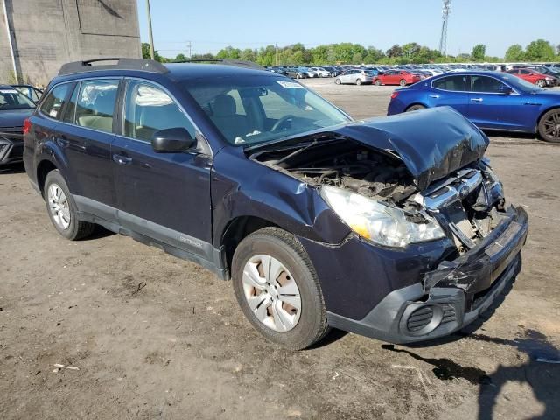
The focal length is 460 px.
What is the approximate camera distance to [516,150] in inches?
379

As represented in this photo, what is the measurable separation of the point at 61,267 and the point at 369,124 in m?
3.20

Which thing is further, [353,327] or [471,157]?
[471,157]

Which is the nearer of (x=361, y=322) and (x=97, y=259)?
(x=361, y=322)

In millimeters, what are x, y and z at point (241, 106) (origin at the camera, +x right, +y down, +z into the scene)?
(-320, -852, 3771)

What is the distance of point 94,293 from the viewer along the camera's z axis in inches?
153

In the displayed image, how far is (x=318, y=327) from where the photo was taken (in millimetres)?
2814

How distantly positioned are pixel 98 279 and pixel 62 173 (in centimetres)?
130

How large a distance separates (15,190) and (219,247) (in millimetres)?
5453

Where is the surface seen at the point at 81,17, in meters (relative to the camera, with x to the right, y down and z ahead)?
(-13.48, -13.06, 31.22)

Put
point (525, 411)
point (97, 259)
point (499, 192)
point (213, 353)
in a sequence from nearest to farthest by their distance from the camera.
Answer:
point (525, 411) → point (213, 353) → point (499, 192) → point (97, 259)

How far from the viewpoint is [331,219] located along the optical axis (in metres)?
2.64

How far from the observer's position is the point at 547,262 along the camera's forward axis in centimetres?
425

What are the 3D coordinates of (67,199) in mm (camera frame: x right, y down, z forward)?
(-2189, -113, 4734)

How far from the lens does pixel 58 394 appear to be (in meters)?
2.70

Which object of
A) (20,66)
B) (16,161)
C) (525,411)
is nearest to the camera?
(525,411)

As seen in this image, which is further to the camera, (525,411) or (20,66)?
(20,66)

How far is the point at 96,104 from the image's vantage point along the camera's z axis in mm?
4316

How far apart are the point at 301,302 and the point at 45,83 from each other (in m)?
32.7

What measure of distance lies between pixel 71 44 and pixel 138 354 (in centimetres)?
3331

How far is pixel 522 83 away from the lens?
35.7ft

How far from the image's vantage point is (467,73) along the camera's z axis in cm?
1131

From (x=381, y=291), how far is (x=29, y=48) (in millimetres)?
33184
